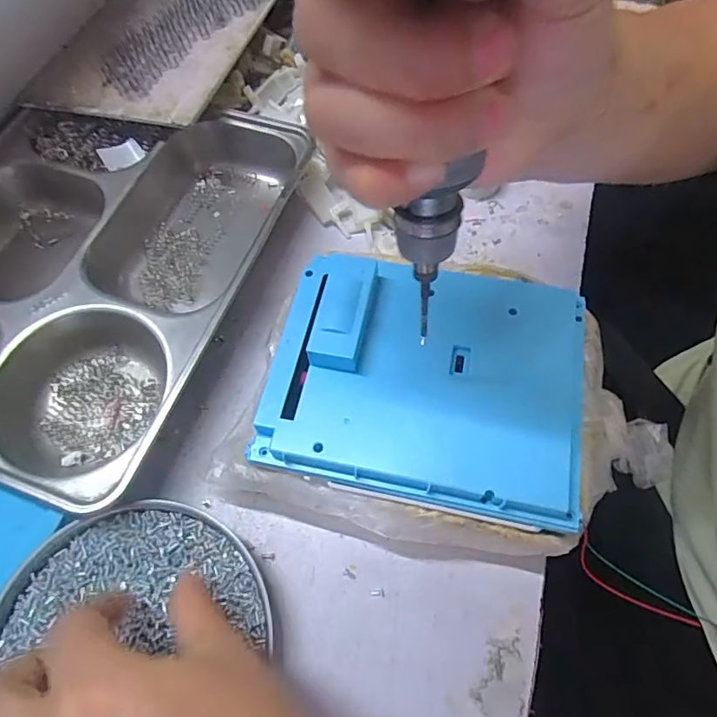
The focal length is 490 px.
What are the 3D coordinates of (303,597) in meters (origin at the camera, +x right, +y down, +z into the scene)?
(-0.029, 0.127, 0.260)

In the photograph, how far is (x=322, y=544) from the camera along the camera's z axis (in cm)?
27.1

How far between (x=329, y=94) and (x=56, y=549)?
25.7 centimetres

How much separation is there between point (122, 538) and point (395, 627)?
149 millimetres

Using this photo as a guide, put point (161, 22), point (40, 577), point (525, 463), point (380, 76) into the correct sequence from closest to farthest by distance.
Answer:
point (380, 76) → point (525, 463) → point (40, 577) → point (161, 22)

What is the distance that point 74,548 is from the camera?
0.255 meters

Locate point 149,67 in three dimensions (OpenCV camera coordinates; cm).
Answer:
(-15.1, -21.1, 36.0)

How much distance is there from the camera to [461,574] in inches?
10.35

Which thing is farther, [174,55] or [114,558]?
[174,55]

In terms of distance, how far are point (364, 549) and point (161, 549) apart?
0.350 feet

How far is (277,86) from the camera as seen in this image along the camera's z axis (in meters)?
0.398

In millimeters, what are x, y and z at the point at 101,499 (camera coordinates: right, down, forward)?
(-127, 70, 244)

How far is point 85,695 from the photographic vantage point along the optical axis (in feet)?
0.514

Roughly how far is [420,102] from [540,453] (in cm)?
16.7

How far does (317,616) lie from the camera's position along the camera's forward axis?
25.7cm

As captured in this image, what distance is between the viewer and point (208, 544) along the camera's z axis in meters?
0.258

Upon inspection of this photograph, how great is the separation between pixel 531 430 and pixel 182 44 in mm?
368

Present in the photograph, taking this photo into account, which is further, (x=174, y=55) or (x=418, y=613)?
(x=174, y=55)

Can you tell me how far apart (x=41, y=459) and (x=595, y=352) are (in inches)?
12.79

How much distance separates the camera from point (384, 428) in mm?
238

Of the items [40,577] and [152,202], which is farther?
[152,202]

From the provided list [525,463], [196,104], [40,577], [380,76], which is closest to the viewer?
[380,76]

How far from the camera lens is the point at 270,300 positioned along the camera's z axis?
1.134 ft
